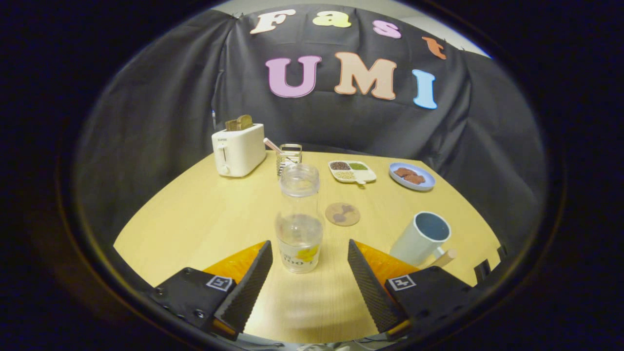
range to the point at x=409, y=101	676 mm.
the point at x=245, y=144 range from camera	451 mm.
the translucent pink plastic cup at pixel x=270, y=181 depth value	Can't see any translucent pink plastic cup.
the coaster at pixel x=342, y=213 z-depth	357 mm.
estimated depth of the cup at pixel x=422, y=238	183 mm.
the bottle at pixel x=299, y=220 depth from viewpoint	162 mm.
